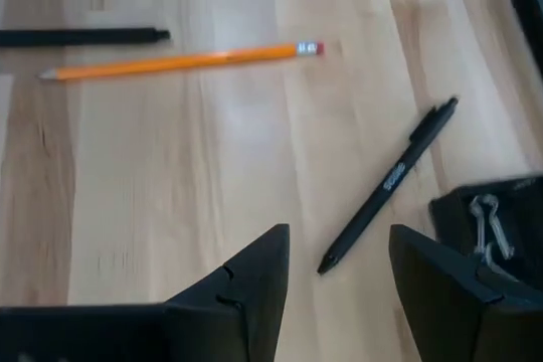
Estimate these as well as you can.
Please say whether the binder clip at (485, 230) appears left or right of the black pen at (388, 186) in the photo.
right
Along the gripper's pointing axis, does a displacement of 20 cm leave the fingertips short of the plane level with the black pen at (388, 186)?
no
